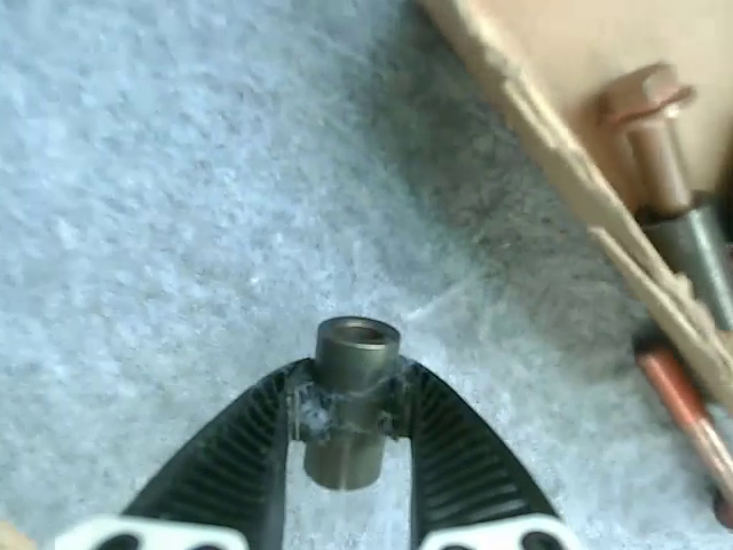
Between the spot at 659,372 and the spot at 392,378, the one that comes first in depth is the spot at 392,378.
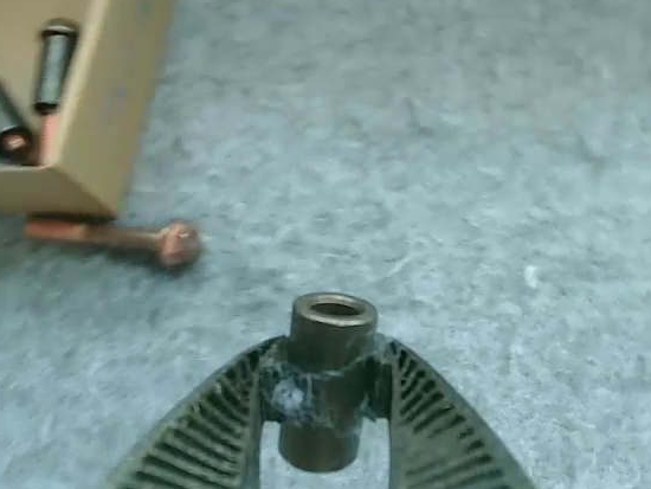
Between the spot at 32,19 and the sleeve at 327,391, the one that comes first in depth is the sleeve at 327,391.
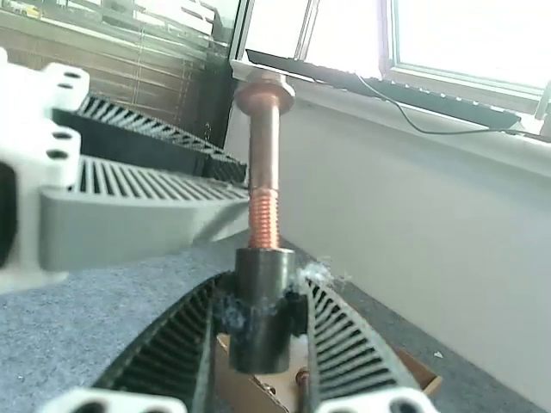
Between the spot at 42,84 and the spot at 488,172, the one that comes first in depth is the spot at 42,84.
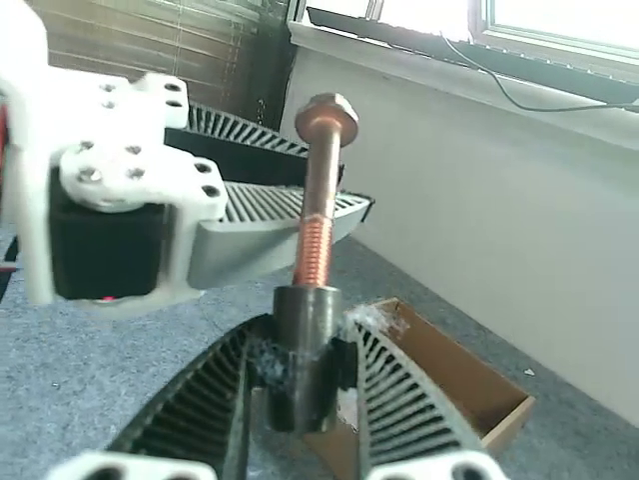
Between the bolt at 319,191 and the spot at 243,356, the one that comes first in depth is the spot at 243,356.
